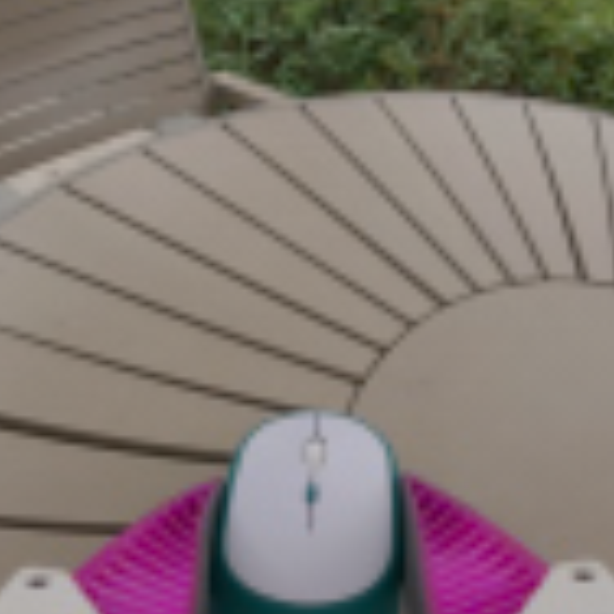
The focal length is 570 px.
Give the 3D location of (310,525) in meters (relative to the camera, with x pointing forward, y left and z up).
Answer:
(0.127, -0.001, -0.051)

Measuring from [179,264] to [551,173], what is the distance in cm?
27.2

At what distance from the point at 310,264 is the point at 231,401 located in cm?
10.0

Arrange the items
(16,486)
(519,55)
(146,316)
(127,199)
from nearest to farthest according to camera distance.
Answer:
(16,486), (146,316), (127,199), (519,55)

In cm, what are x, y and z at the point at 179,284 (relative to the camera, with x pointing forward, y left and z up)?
(30.0, 6.8, 1.2)

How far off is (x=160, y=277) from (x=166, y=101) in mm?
632

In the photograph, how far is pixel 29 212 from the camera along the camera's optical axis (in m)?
0.360

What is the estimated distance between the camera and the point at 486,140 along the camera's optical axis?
1.388 feet

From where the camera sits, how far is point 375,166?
393mm

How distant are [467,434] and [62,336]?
19.7 cm

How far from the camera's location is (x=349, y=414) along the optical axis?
0.235m

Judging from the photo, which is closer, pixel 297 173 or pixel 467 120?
pixel 297 173

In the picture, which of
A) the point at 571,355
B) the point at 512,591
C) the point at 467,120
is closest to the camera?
the point at 512,591

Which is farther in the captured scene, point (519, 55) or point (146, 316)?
point (519, 55)

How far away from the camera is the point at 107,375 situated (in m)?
0.252

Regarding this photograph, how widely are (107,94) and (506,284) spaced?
0.705 m

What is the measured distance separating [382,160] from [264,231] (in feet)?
0.388

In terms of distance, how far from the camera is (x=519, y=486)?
204 mm

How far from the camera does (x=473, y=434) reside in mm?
224

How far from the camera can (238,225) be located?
0.340m

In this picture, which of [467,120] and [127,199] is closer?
[127,199]

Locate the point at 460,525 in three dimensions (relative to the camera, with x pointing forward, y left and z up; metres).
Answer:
(0.123, -0.035, -0.051)

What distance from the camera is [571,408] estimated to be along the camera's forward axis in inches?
9.08
